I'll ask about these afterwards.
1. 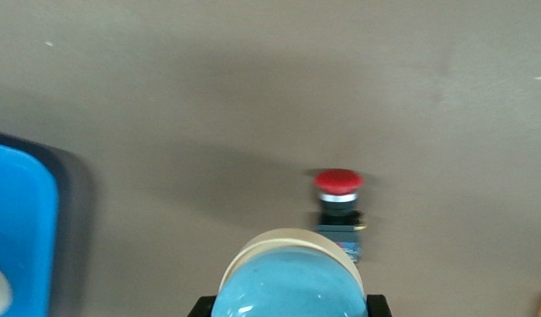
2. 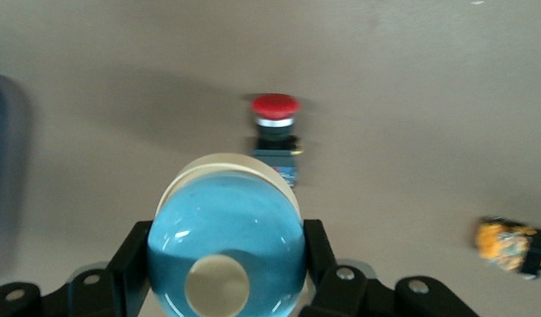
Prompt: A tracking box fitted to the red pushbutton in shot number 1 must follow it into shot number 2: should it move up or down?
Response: up

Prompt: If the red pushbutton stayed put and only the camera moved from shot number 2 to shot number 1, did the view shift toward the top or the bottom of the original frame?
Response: the top

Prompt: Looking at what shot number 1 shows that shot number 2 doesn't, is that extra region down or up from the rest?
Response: up

